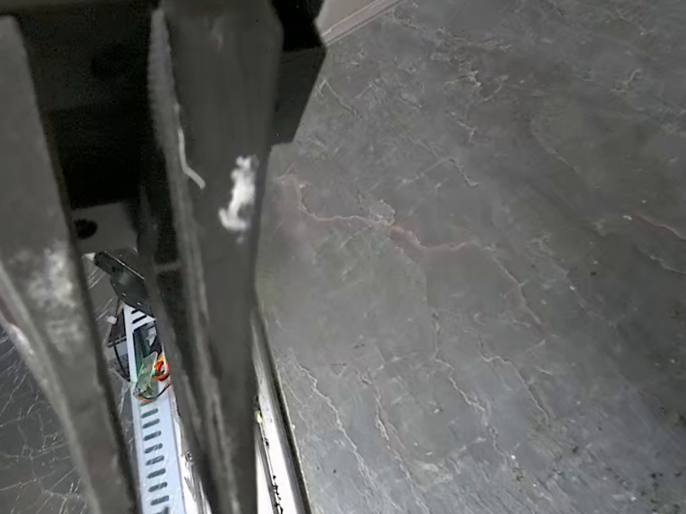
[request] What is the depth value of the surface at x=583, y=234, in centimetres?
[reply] about 46.8 centimetres
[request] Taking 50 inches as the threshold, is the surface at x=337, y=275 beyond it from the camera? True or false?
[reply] false
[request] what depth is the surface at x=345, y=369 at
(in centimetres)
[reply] about 45.0 centimetres
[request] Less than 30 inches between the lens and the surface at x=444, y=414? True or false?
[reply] true
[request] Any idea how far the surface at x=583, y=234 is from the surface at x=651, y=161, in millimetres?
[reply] about 65 millimetres
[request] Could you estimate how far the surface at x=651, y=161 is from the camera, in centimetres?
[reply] about 48.5 centimetres
